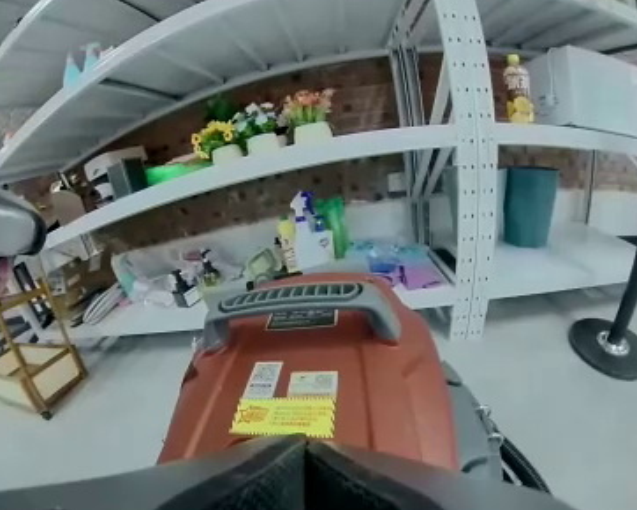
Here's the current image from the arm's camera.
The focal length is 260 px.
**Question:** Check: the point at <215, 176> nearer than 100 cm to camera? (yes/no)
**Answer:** Yes

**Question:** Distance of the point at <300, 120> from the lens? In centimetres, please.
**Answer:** 82.7 cm

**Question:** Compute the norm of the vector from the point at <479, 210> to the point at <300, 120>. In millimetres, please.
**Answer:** 586 mm

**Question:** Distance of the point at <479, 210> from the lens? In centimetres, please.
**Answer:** 62.5 cm

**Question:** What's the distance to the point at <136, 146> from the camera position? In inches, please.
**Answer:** 50.0 in

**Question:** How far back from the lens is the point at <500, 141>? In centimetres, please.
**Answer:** 57.3 cm

